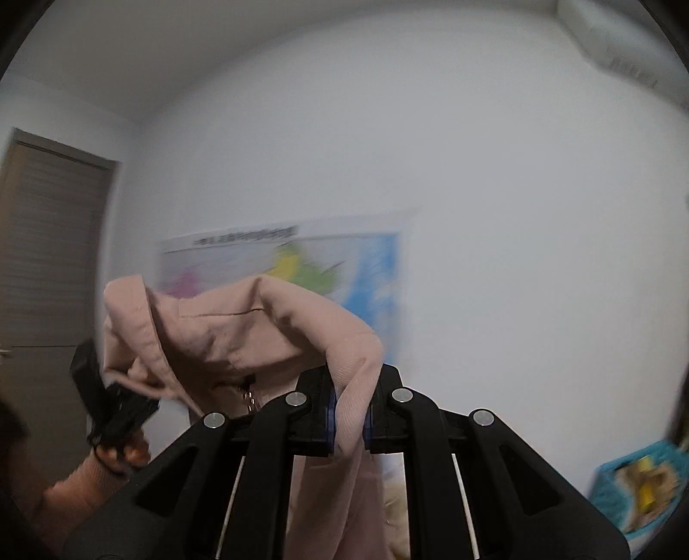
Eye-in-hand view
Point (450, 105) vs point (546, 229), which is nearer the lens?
point (546, 229)
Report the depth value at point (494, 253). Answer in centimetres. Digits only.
50.1
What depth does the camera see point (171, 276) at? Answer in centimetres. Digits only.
87.0
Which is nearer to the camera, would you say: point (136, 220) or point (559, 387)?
point (559, 387)
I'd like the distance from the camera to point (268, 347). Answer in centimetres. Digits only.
11.9
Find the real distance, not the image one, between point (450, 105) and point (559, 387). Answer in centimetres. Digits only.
74.6
